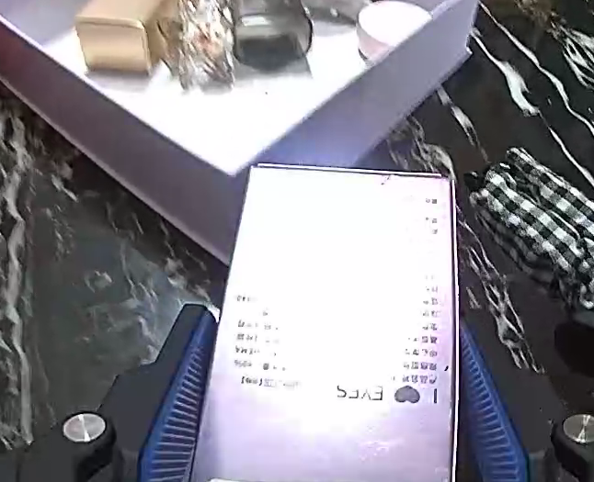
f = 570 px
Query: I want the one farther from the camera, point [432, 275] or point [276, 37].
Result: Farther: point [276, 37]
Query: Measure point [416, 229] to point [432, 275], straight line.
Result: My estimate is 0.5 inches.
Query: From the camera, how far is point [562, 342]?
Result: I'd say 5.5 inches.
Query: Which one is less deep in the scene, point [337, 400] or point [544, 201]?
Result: Point [337, 400] is closest.
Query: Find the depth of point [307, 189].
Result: Roughly 5.1 inches from the viewpoint.
